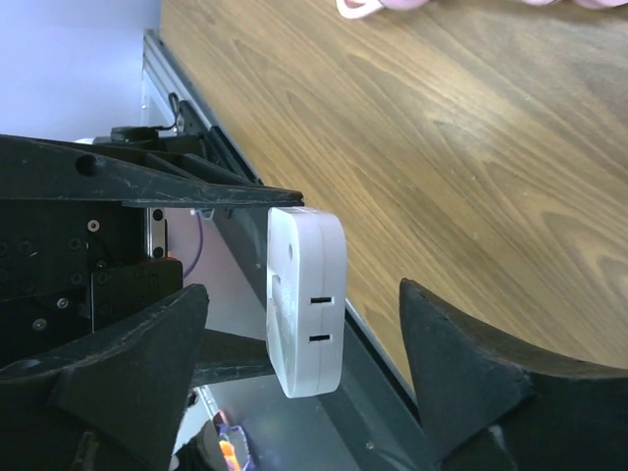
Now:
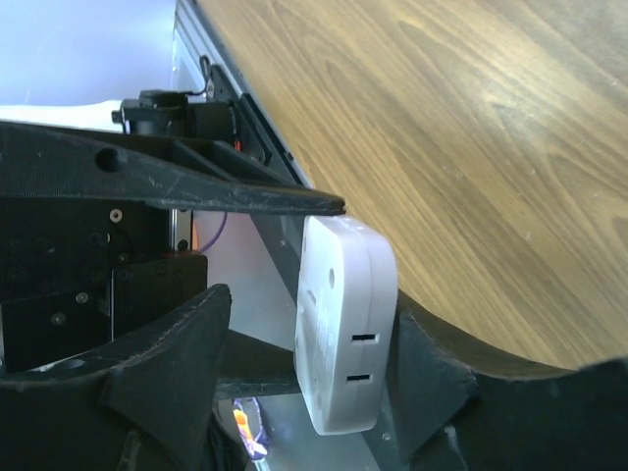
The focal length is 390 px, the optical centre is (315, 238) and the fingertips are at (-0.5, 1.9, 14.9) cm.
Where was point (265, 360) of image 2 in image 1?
[240, 349]
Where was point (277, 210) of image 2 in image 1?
[242, 204]
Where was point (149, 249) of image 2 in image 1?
[126, 258]
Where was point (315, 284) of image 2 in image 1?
[278, 265]
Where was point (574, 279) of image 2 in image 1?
[517, 270]
